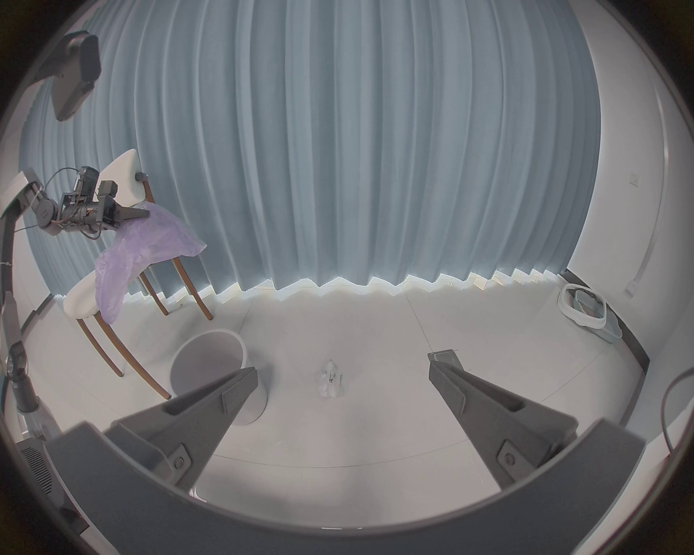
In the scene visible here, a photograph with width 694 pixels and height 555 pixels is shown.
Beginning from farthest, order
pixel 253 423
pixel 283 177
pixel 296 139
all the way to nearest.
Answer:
1. pixel 283 177
2. pixel 296 139
3. pixel 253 423

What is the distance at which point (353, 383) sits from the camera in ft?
1.875

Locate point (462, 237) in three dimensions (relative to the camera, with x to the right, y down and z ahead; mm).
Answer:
(592, -213, 851)

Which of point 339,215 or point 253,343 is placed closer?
point 253,343

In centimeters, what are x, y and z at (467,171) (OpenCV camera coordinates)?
(53.4, -47.3, 66.3)

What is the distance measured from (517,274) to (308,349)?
1394 mm

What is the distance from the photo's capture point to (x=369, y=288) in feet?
3.282

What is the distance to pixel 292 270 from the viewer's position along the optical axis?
3.103 ft

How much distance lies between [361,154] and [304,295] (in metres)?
0.702

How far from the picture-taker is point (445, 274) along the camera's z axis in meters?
1.020

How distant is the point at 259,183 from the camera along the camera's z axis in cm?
63.3

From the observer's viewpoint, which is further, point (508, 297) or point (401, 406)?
point (508, 297)

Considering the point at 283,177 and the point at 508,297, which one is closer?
the point at 283,177

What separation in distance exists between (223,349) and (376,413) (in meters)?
0.501

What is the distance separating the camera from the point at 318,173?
0.665m

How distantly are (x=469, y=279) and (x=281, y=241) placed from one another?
1.105 metres

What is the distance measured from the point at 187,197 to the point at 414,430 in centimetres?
122.1

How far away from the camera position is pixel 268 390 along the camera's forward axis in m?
0.544

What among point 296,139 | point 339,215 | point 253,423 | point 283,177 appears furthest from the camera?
point 339,215

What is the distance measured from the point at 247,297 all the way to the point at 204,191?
57.8 cm

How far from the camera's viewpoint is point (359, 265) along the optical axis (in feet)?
2.986

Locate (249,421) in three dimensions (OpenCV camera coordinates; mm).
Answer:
(-291, 428, 438)

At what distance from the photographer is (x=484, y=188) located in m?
0.697
